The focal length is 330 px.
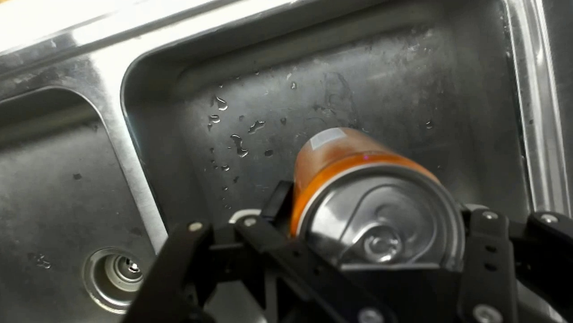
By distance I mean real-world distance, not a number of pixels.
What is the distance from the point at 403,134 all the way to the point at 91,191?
43.6 cm

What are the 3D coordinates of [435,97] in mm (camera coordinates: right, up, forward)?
(175, 77, 392)

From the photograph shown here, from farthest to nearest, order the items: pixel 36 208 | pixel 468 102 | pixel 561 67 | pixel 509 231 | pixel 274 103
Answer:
pixel 36 208
pixel 274 103
pixel 468 102
pixel 561 67
pixel 509 231

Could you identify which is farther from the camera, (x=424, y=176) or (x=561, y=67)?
(x=561, y=67)

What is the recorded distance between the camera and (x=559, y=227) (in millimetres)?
112

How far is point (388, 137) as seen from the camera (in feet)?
1.355

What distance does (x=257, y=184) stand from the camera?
447mm

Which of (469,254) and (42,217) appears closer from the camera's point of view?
(469,254)

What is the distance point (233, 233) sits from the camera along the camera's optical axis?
117 mm

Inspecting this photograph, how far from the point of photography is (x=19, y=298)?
20.93 inches

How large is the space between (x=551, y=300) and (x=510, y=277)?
4.5 cm

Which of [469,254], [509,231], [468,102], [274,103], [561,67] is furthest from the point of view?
[274,103]

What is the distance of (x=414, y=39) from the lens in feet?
1.240

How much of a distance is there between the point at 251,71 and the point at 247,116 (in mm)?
56

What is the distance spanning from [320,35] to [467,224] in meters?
0.315

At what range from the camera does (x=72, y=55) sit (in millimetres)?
301

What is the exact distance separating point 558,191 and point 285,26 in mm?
297

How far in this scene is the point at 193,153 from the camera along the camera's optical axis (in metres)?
0.431

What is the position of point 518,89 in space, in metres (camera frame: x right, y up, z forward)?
(0.199, 0.063, 0.285)

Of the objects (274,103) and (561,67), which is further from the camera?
(274,103)

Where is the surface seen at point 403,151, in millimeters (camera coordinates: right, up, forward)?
(144, 13, 415)

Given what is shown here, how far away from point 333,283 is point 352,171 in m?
0.045

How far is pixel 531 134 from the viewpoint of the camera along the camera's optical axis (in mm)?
289
